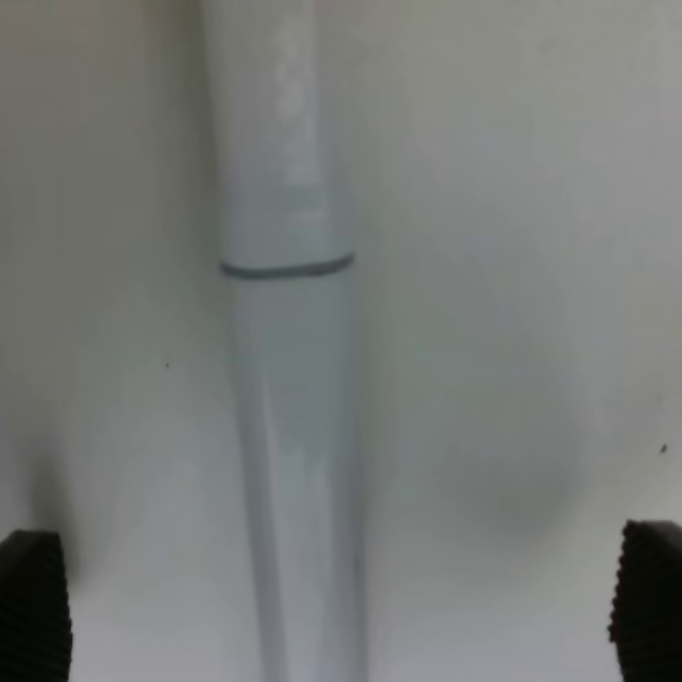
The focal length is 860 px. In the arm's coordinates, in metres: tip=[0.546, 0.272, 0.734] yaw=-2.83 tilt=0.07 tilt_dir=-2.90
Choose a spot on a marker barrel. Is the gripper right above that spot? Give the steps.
Marker barrel: pixel (287, 355)
Going straight down, the gripper lands at: (339, 554)
Error right in the picture ≈ -0.007 m
Error up in the picture ≈ 0.033 m
Picture right, in the arm's axes = (cos(yaw), sin(yaw)) = (cos(-2.83), sin(-2.83)) = (-0.952, -0.307)
Picture up, in the arm's axes = (-sin(yaw), cos(yaw)) = (0.307, -0.952)
Move = error right * picture right + error up * picture up = -0.007 * (-0.952, -0.307) + 0.033 * (0.307, -0.952) = (0.017, -0.029) m
Target = tip + move = (0.546, 0.272) + (0.017, -0.029) = (0.563, 0.243) m
Length of the move = sqrt(0.017^2 + (-0.029)^2) = 0.034 m
Lined up (within 0.02 m)? 0.034 >= 0.02, so no
